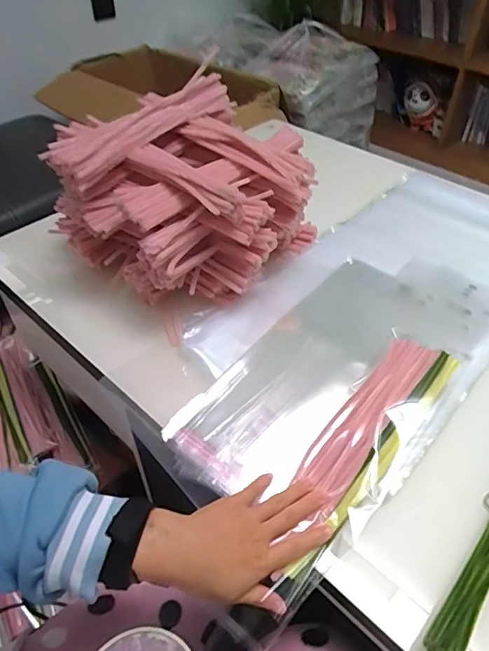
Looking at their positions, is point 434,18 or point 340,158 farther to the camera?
point 434,18

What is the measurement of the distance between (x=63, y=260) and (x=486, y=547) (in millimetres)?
713

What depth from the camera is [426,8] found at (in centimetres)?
220.5

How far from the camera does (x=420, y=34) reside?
2.29 m

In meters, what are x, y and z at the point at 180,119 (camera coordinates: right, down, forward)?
(-0.093, -0.298, 0.689)

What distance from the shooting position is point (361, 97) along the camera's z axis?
1.73m

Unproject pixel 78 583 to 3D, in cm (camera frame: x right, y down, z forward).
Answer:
(-12.1, 18.8, 34.7)

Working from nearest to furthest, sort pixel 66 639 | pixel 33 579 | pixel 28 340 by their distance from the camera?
1. pixel 33 579
2. pixel 66 639
3. pixel 28 340

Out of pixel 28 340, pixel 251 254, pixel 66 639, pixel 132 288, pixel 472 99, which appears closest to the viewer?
pixel 66 639

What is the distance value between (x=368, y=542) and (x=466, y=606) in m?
0.09

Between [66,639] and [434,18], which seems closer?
[66,639]

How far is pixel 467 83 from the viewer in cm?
216.1

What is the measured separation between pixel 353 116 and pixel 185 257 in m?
1.49

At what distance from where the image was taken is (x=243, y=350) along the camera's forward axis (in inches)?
24.62

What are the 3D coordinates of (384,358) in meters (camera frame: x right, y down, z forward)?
(0.165, 0.038, 0.562)

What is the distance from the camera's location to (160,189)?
23.72 inches

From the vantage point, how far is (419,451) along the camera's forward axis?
1.653 feet

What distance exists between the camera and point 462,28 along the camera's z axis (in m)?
2.10

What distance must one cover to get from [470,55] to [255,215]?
6.819 feet

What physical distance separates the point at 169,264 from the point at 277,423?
22.4 centimetres

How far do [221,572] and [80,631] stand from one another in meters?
0.21

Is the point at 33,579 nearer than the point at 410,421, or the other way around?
the point at 33,579

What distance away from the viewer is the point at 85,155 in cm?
57.4
